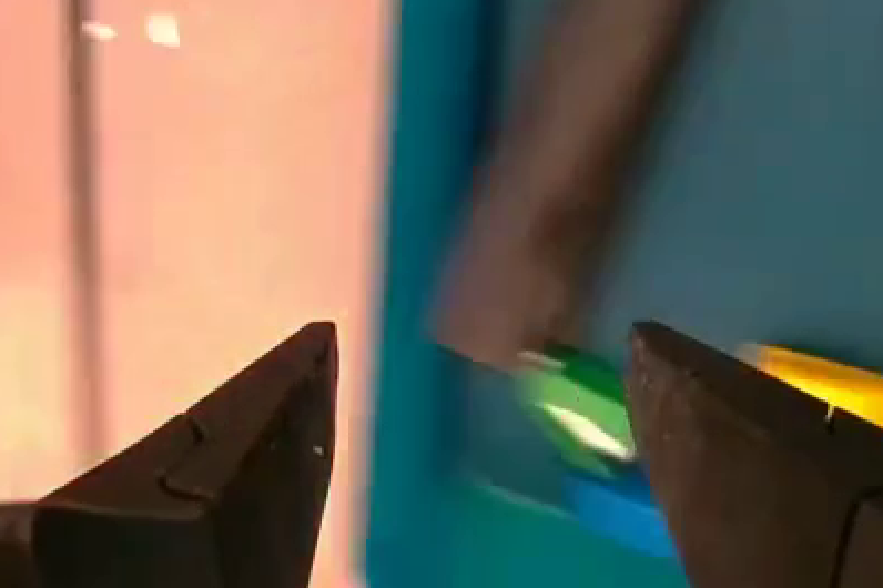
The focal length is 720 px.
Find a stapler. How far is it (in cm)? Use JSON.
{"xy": [593, 145], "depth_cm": 17.5}
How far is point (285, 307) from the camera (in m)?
0.290
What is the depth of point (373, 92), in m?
0.255
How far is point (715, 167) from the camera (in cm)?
21.1
